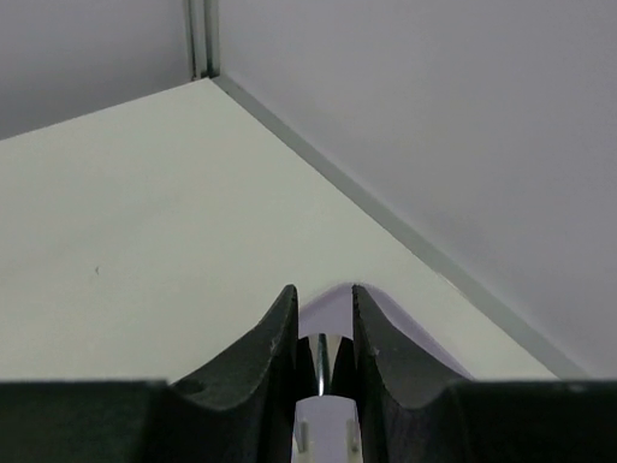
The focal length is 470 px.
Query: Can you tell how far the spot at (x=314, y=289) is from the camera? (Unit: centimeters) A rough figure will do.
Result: about 39 cm
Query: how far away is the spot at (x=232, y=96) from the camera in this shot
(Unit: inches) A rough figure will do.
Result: about 23 in
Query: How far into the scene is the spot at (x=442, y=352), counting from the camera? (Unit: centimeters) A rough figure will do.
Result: about 36 cm
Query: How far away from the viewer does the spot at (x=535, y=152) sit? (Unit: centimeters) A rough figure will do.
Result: about 33 cm
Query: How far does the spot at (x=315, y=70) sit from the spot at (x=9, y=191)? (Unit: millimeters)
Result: about 303 mm
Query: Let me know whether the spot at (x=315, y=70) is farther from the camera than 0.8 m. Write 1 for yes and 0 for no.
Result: 0
